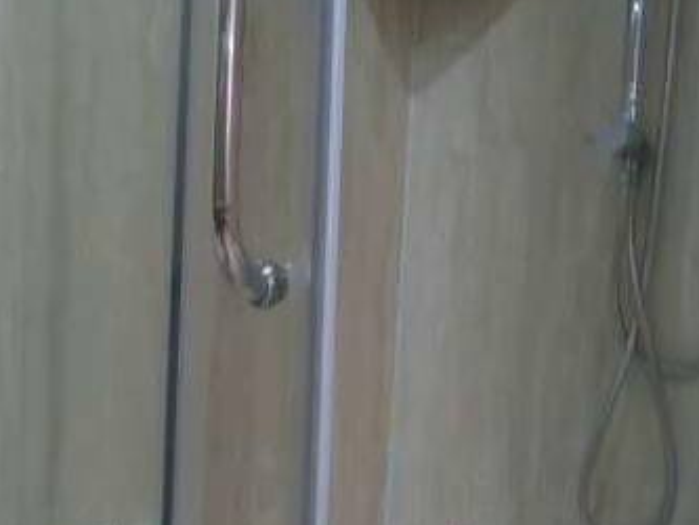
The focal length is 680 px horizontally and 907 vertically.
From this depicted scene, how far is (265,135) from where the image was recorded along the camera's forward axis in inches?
13.58

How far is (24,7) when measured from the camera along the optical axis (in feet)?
1.608

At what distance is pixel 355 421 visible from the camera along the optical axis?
1.173m

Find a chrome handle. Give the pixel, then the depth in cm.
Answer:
(229, 108), 33.3 cm

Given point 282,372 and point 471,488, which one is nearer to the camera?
point 282,372

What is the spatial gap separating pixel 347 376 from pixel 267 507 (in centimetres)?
80.1

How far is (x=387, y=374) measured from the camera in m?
1.237

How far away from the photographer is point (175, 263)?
36.1 cm

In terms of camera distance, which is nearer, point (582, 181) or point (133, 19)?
point (133, 19)

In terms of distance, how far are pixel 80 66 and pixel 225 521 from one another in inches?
9.67

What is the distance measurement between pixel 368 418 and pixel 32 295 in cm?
80.3

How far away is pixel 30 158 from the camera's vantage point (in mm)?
476

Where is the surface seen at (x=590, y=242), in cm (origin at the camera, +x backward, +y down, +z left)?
(-105.6, -1.9, -34.2)

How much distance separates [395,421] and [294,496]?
0.914 m

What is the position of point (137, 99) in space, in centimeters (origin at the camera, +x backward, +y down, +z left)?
(-39.3, -7.2, 12.5)

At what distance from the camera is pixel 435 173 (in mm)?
1218

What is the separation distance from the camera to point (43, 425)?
0.442m
